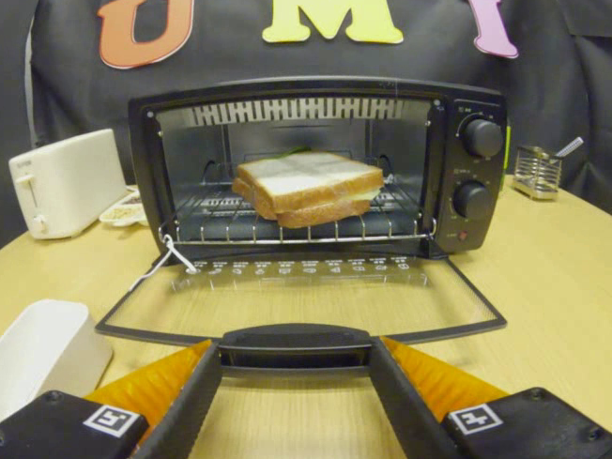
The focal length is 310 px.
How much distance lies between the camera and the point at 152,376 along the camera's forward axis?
0.325 ft

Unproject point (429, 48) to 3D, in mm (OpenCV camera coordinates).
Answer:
(303, -505, 576)

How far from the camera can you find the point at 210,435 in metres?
0.119

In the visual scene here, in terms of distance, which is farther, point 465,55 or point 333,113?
point 465,55

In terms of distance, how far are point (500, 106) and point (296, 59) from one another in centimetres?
52.8

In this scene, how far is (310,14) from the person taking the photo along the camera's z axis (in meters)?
0.546

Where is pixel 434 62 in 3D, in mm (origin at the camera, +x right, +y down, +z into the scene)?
(312, -463, 589)

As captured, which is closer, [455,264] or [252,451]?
[252,451]

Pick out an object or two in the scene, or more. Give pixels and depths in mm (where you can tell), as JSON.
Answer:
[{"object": "toaster oven", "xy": [473, 170], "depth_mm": 237}, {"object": "white toaster", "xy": [68, 182], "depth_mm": 348}, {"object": "white tray", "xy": [31, 359]}, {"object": "door handle", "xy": [295, 344]}, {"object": "wire rack", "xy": [214, 222]}, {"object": "glass door", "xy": [298, 298]}]

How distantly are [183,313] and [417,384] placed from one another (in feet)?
0.620

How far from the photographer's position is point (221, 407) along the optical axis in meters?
0.138

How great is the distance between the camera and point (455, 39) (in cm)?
55.9

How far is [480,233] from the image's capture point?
272 mm

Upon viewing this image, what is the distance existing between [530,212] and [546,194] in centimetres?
10.1

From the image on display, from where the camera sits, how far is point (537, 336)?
0.166 m

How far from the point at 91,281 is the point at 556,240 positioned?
0.568m

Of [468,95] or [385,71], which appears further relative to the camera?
[385,71]

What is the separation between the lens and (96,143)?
1.342 ft
